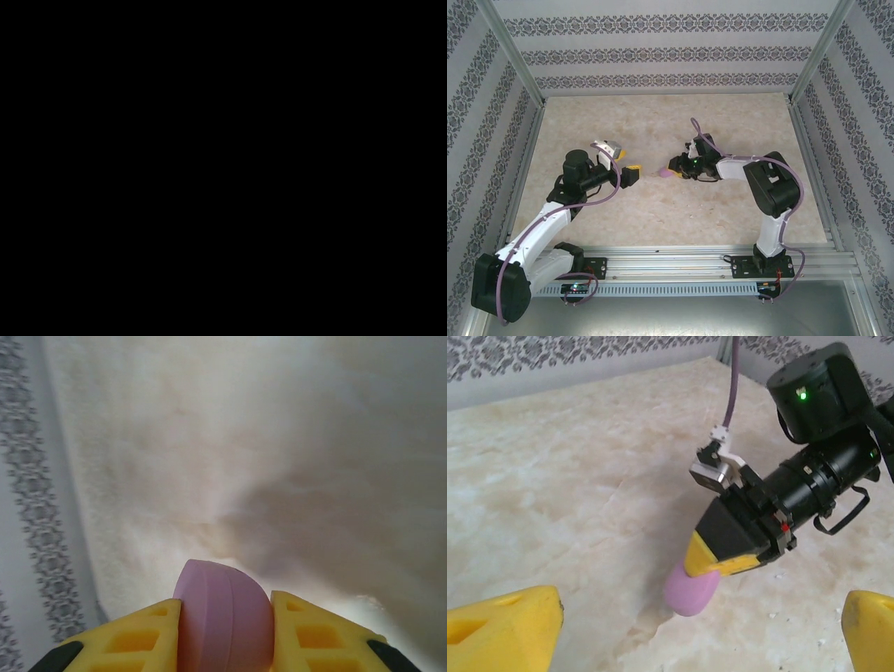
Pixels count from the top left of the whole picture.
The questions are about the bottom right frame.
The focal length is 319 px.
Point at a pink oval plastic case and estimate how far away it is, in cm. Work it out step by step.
Position in the image: (688, 592)
Opposite edges: (668, 578), (709, 598)
Size in pixels = sqrt((709 - 668)**2 + (598 - 578)**2) = 46 px
Actual size ~ 4.2 cm
Depth = focal length * actual size / size in pixels = 319 * 4.2 / 46 = 29.1 cm
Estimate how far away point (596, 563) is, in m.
0.332
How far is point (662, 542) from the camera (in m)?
0.371
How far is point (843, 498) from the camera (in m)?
0.509
